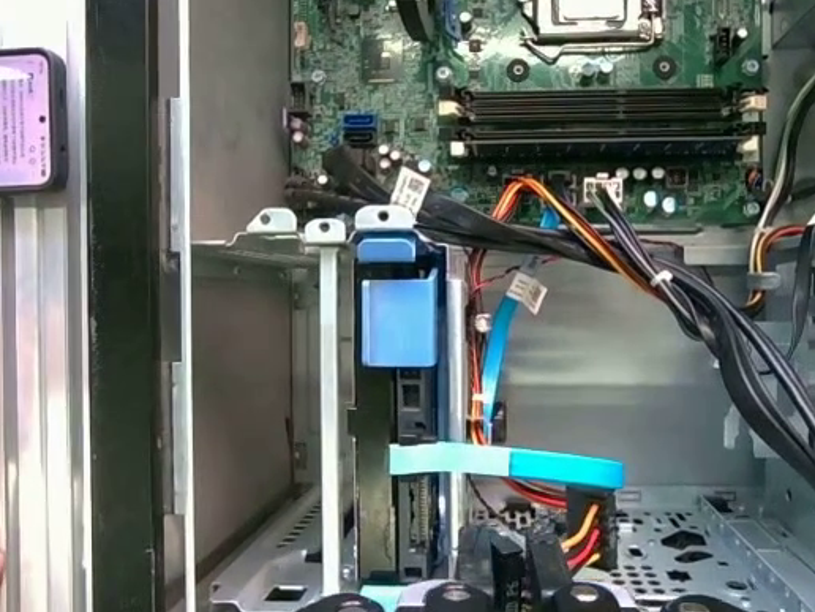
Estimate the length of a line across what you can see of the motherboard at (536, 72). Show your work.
Actual size ≈ 24.4 cm
Edges: (292, 72), (762, 72)
Size in pixels = 762 - 292 = 470 px
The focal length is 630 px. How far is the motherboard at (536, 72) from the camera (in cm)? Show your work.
Depth = focal length × actual size / size in pixels = 630 × 24.4 / 470 = 32.7 cm
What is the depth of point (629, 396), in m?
0.343
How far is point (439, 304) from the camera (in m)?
0.197
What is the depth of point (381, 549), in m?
0.194
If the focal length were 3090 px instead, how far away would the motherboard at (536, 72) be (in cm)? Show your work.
Depth = focal length × actual size / size in pixels = 3090 × 24.4 / 470 = 160.4 cm
